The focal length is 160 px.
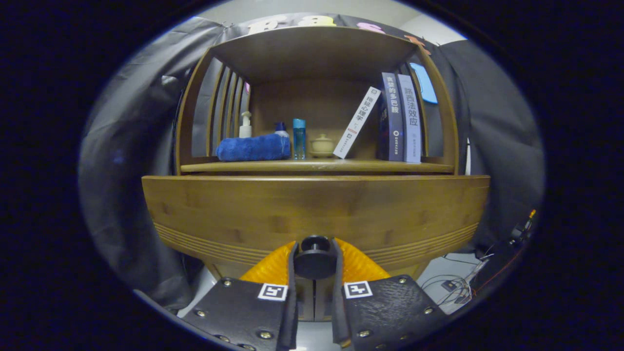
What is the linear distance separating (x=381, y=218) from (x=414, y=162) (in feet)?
0.786

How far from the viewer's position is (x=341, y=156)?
1.375 feet

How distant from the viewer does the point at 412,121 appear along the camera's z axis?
28.1 cm

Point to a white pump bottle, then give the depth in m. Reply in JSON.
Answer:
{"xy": [245, 125], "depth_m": 0.473}

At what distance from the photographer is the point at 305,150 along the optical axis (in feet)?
1.692

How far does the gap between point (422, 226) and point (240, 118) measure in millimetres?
603

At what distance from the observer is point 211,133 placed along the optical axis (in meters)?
0.329

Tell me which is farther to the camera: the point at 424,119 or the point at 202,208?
the point at 424,119

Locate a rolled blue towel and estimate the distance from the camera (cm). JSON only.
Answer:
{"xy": [253, 147], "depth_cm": 32.8}

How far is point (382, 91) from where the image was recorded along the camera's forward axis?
1.114 feet

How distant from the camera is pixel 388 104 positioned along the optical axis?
12.21 inches

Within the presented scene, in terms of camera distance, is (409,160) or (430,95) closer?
(409,160)

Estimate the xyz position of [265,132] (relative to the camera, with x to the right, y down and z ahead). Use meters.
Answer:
(-0.193, -0.220, 0.568)

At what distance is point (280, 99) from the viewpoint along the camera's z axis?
0.542 m

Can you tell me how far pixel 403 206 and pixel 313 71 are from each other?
1.952 ft

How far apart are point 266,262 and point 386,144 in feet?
1.253

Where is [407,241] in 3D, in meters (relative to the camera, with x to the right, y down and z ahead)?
(0.105, 0.078, 0.150)

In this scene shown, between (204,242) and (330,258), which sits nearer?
(330,258)

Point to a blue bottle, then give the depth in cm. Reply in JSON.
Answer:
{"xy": [299, 139], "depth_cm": 49.3}

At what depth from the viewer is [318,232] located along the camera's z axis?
14.7 cm

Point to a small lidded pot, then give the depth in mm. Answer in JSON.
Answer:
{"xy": [322, 145], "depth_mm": 472}
